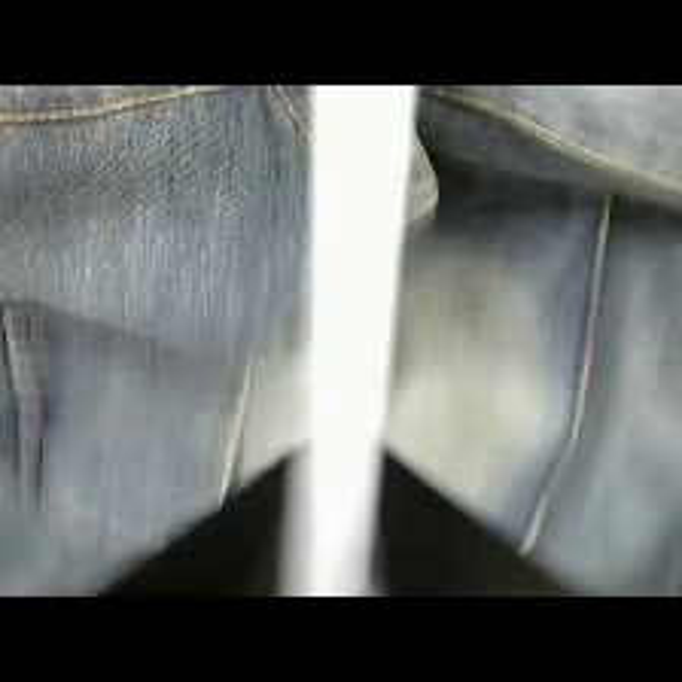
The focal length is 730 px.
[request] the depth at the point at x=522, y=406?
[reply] 29.4 cm
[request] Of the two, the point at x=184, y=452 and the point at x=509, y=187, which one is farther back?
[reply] the point at x=509, y=187
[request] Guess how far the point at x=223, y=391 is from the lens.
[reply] 25.9 cm
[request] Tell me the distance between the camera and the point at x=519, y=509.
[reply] 30.0 cm
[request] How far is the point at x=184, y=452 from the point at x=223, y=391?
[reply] 2.6 cm
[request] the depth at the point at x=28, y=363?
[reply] 24.6 cm
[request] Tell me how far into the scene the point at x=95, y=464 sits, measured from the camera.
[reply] 25.9 cm
